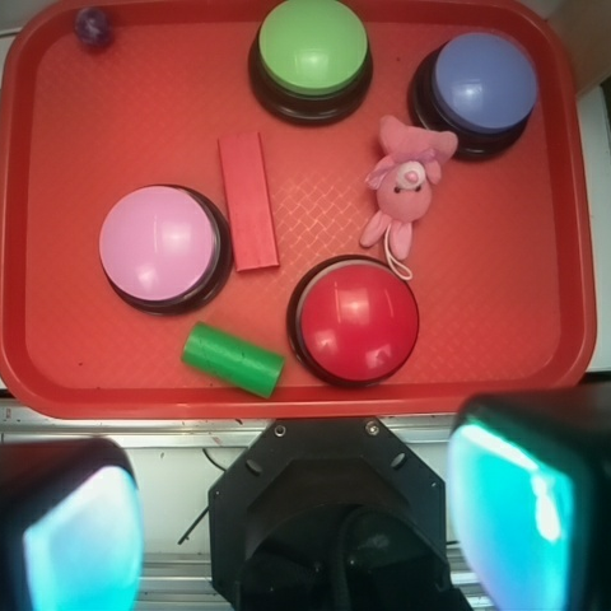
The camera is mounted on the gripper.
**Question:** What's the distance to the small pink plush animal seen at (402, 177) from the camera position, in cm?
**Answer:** I'd estimate 25.9 cm.

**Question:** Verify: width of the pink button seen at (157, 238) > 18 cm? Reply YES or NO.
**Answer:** NO

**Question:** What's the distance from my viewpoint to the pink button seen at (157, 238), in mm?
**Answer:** Estimated at 263 mm.

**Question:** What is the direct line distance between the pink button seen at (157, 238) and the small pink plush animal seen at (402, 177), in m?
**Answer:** Straight line: 0.158 m.

